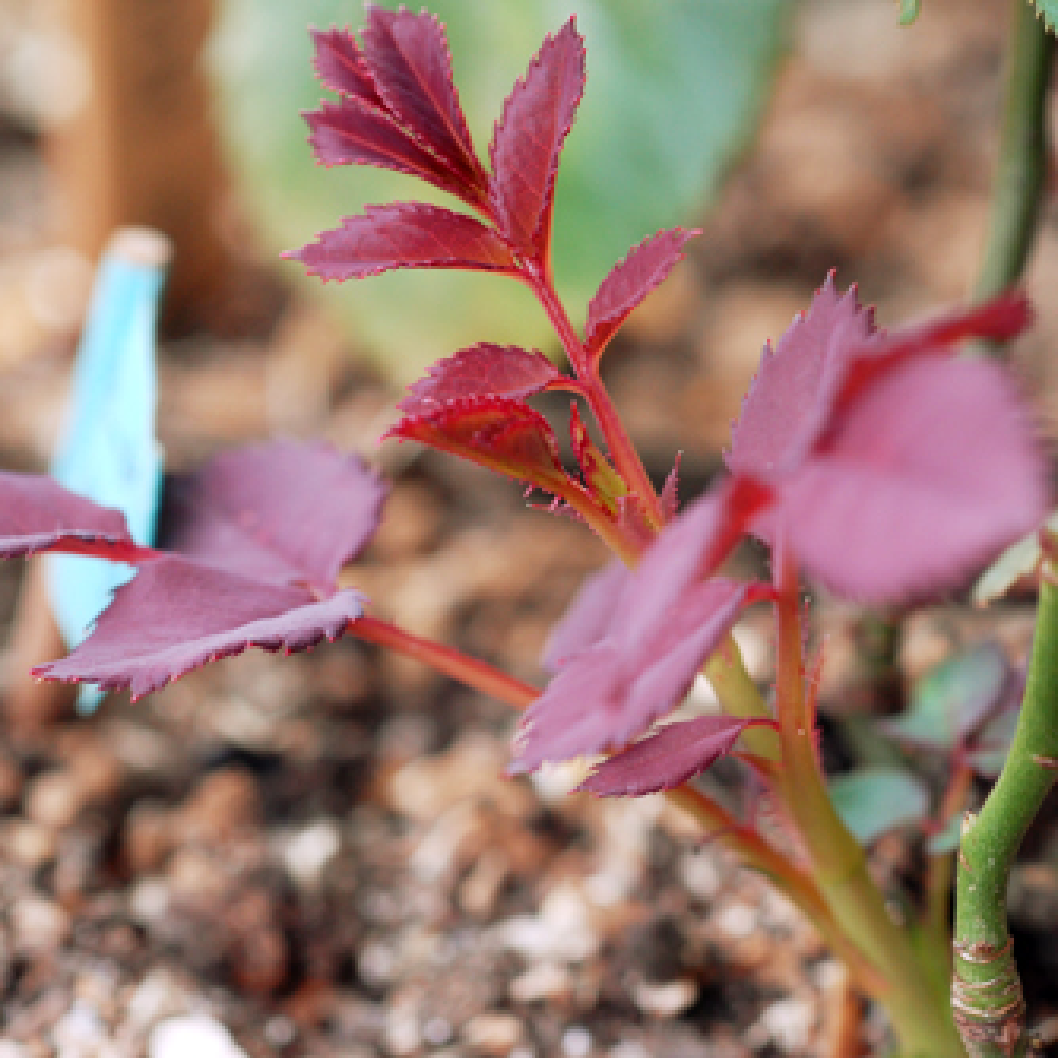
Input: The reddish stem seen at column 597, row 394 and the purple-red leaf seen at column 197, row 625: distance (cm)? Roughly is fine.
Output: roughly 5 cm
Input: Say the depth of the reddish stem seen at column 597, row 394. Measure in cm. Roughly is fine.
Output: roughly 22 cm
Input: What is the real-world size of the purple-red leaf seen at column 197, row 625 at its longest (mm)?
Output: roughly 34 mm
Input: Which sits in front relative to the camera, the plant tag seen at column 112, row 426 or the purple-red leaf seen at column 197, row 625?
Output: the purple-red leaf
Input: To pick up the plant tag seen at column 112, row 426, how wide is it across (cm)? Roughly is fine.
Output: roughly 1 cm
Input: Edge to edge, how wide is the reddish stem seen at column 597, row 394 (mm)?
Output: roughly 2 mm
